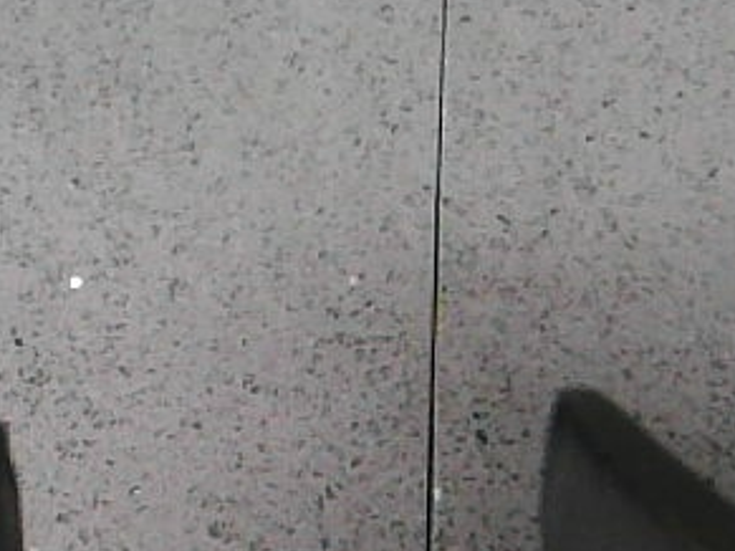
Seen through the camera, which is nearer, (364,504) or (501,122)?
(364,504)

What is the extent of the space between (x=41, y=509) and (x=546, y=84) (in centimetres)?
19.3

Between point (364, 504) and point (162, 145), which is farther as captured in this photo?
point (162, 145)

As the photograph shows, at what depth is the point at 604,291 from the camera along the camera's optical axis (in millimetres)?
362

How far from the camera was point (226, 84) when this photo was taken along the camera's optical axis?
381 mm

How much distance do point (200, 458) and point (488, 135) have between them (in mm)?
127

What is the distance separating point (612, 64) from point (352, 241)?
0.320 feet

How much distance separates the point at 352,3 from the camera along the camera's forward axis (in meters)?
0.389

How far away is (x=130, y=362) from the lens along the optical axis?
35.5 centimetres

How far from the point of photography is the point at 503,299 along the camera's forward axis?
0.362 meters

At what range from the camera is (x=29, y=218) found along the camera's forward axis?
36.8 centimetres

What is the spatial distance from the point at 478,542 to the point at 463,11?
160mm

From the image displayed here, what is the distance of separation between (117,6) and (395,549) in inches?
7.35

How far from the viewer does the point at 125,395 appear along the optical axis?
0.353 m

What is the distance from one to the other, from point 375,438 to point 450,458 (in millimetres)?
21

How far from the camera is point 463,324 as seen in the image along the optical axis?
36.0cm

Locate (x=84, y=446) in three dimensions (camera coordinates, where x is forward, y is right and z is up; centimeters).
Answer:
(34.9, -7.9, -4.8)

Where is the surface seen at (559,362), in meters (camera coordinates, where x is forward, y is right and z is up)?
(0.357, 0.053, -0.024)

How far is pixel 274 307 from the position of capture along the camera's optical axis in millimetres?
361

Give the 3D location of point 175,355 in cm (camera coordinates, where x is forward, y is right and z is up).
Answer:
(35.6, -5.5, -2.3)
